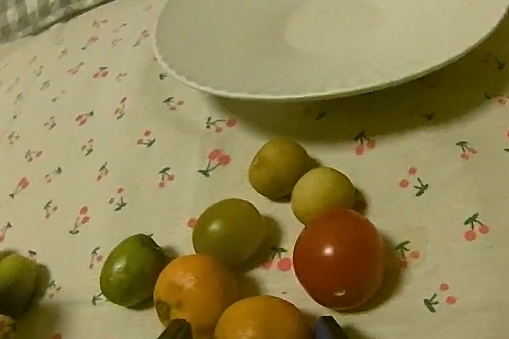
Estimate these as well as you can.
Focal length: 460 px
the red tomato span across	3 centimetres
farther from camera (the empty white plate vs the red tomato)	the empty white plate
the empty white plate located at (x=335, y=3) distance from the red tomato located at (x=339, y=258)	20 centimetres
